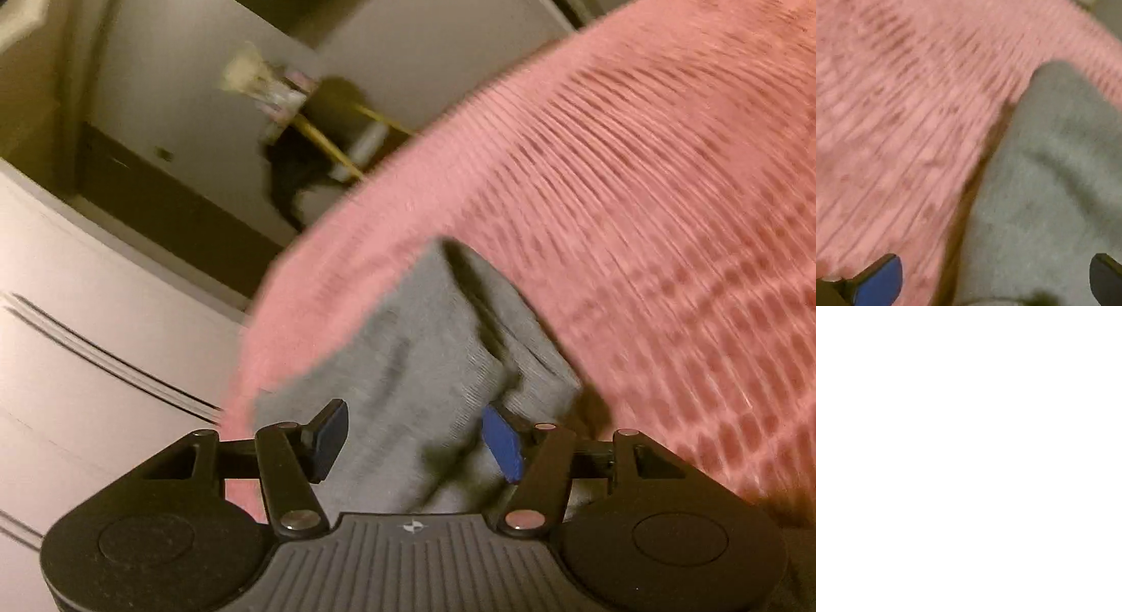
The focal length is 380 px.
Prompt: The spot at column 932, row 103 and the spot at column 1050, row 56: which one is nearer to the camera? Return JSON.
Response: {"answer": "spot at column 932, row 103"}

Prompt: the depth at the spot at column 969, row 121 (centimeters)? Return JSON.
Response: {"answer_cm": 33.2}

Prompt: How much distance separates the camera from the spot at column 914, row 16 (centimeters)? Return JSON.
Response: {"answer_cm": 39.7}

Prompt: Which of the spot at column 1097, row 78 and the spot at column 952, row 73 is at the greater distance from the camera? Return JSON.
Response: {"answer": "spot at column 1097, row 78"}

Prompt: Find the depth of the spot at column 987, row 14. Measure in centimeters. Return JSON.
Response: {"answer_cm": 47.6}

